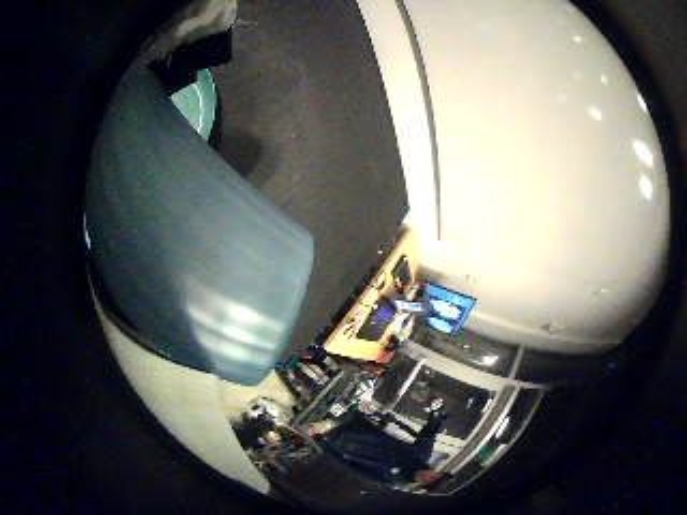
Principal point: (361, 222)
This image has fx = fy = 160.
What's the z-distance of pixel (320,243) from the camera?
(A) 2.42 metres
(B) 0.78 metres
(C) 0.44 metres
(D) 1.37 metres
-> (C) 0.44 metres
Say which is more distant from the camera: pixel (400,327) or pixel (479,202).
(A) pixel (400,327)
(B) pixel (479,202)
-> (A) pixel (400,327)
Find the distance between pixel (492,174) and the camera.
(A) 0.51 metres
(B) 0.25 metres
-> (A) 0.51 metres
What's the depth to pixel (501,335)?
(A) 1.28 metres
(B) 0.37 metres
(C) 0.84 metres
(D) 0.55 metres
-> (A) 1.28 metres
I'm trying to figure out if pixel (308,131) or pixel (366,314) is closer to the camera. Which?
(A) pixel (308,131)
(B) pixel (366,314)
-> (A) pixel (308,131)
